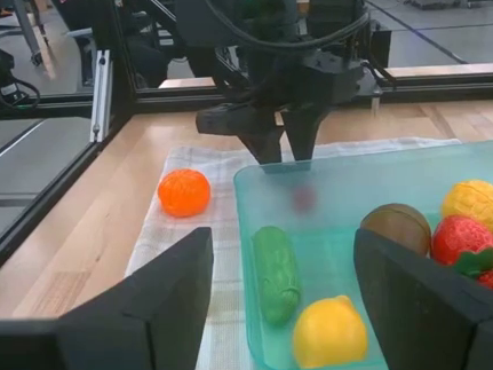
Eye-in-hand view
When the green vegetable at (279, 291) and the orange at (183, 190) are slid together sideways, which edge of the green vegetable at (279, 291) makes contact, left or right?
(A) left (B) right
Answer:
(A) left
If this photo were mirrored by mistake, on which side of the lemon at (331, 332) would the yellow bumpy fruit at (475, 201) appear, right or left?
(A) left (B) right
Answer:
(A) left
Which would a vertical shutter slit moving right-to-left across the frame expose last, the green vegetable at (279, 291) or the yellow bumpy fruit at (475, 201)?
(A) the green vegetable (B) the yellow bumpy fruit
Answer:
(A) the green vegetable
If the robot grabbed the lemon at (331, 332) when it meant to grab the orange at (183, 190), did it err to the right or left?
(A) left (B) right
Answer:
(B) right
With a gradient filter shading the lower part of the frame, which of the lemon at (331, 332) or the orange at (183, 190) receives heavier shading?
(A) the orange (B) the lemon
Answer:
(B) the lemon
